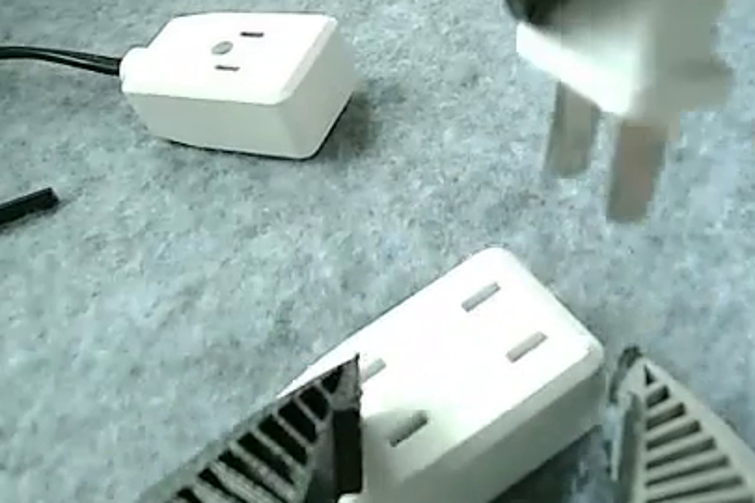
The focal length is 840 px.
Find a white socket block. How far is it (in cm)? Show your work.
Pixel: (480, 371)
Opposite edges: (380, 317), (498, 494)
Apparent span = sqrt((498 - 380)^2 + (494 - 317)^2) = 213 px
Actual span: about 3.3 cm
Distance = focal length * actual span / apparent span = 840 * 3.3 / 213 = 13.0 cm
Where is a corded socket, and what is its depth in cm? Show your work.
Pixel: (239, 82)
Opposite edges: (123, 85), (355, 85)
Apparent span = 355 - 123 = 232 px
Actual span: about 5.3 cm
Distance = focal length * actual span / apparent span = 840 * 5.3 / 232 = 19.2 cm
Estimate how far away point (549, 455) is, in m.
0.131
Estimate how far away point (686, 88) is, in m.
0.082
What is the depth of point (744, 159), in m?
0.163
